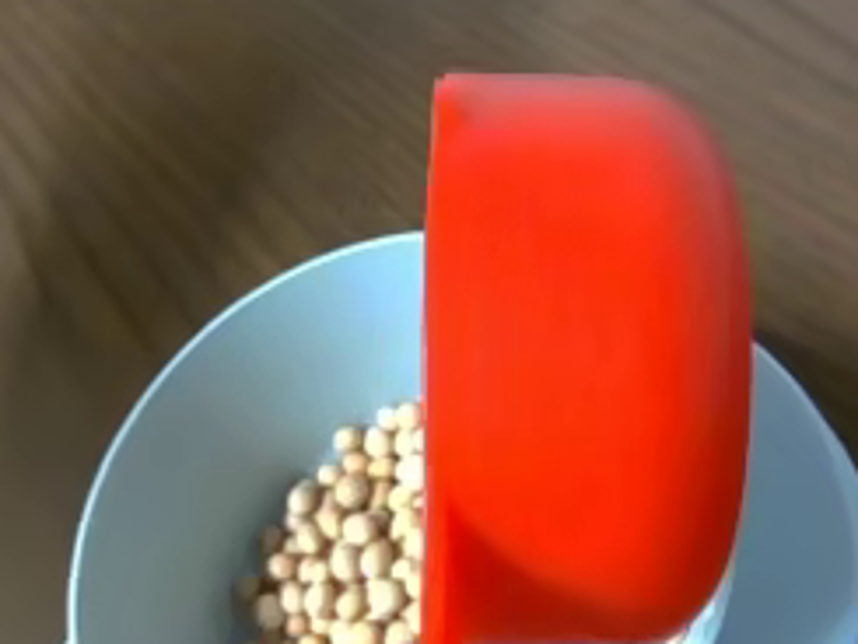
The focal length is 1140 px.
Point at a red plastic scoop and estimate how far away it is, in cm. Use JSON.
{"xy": [586, 362], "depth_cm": 9.6}
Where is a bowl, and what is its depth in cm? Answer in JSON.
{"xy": [299, 362], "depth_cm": 23.3}
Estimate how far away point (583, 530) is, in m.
0.10
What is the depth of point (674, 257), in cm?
9.8
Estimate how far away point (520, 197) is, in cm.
9.9
